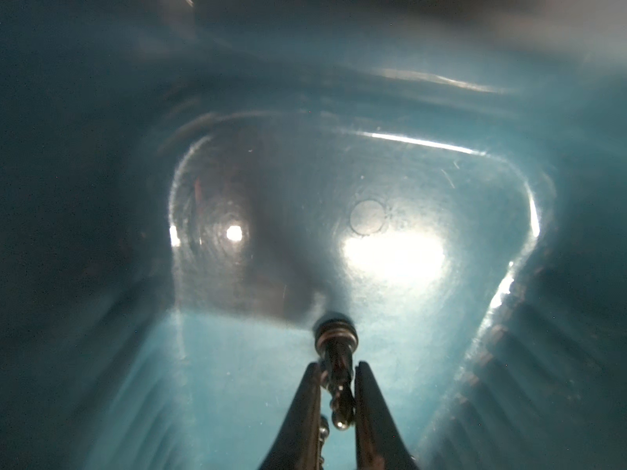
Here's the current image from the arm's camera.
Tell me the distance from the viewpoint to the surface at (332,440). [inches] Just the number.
5.6
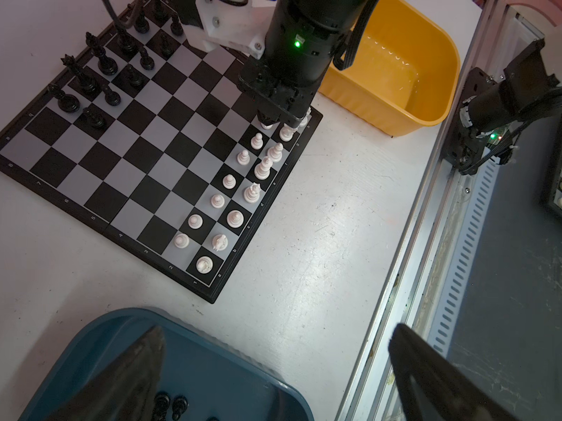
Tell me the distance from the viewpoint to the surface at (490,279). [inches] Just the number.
15.7
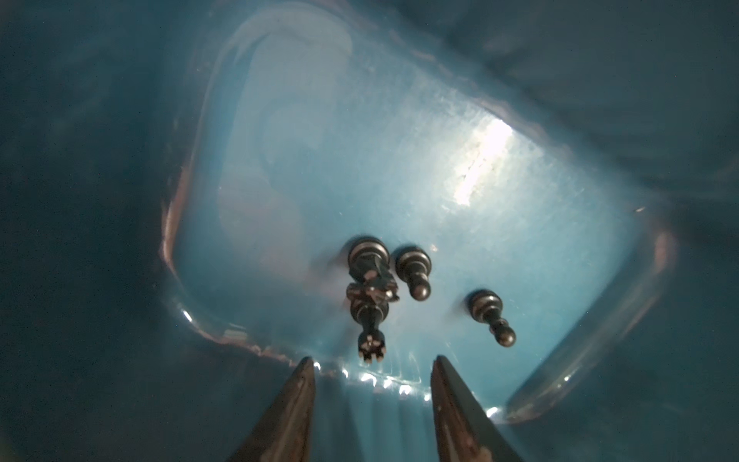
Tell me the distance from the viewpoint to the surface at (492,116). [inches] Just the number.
3.8
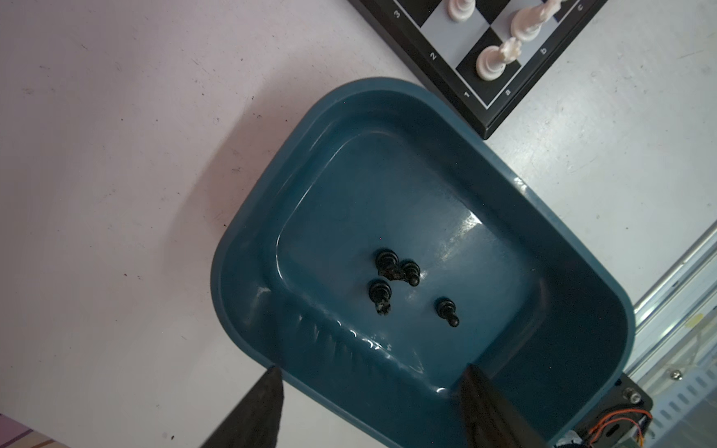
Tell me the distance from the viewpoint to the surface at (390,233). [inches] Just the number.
8.3
